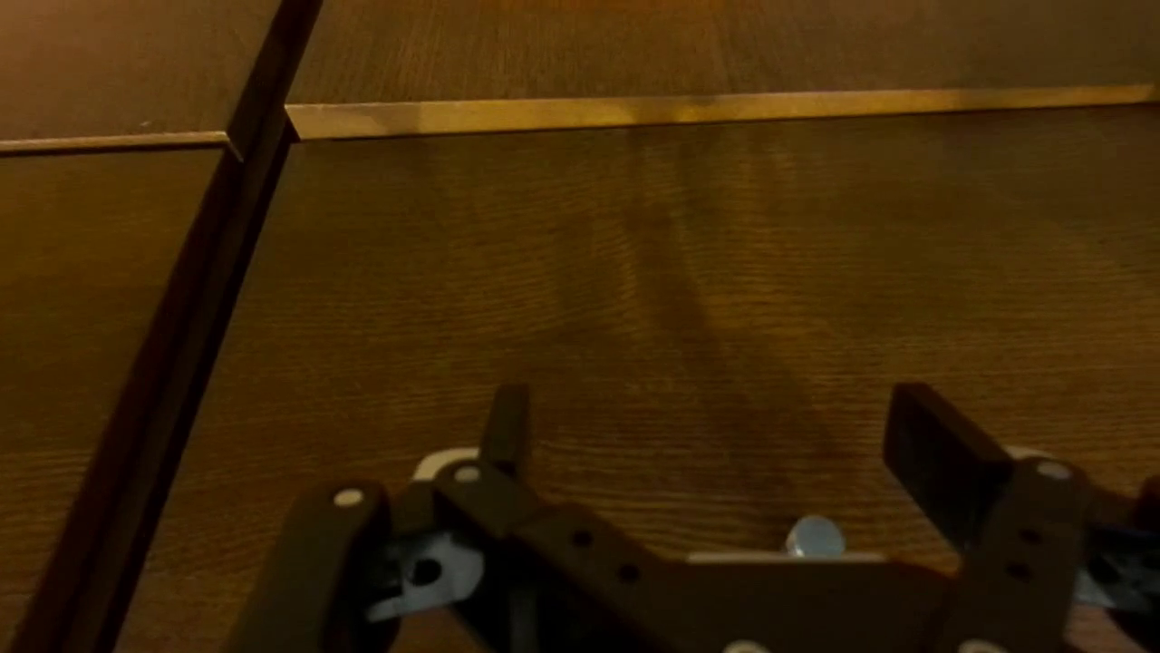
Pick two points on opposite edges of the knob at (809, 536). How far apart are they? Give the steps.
True size ≈ 1.4 cm
Opposite edges: (787, 536), (845, 536)
Apparent size = 845 - 787 = 58 px
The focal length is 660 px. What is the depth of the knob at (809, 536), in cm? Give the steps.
Depth = focal length × true size / apparent size = 660 × 1.4 / 58 = 15.9 cm
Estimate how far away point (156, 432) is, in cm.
20.3
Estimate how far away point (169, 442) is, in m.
0.201
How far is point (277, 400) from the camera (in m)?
0.200
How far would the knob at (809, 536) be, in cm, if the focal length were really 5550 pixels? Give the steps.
Depth = focal length × true size / apparent size = 5550 × 1.4 / 58 = 134.0 cm
